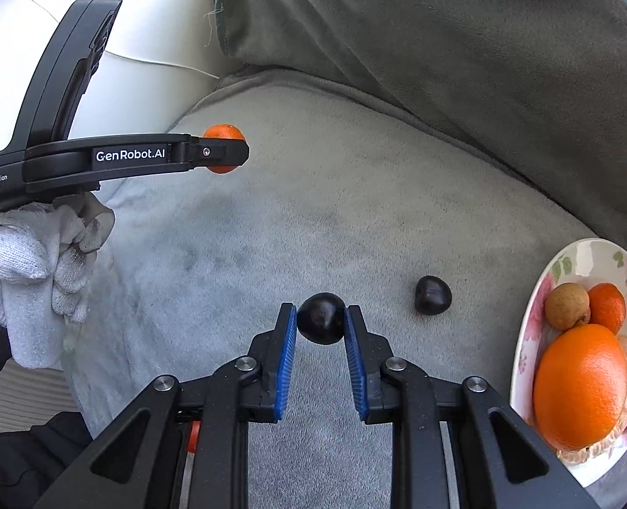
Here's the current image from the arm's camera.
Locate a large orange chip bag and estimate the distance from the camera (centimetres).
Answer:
Large orange chip bag not visible
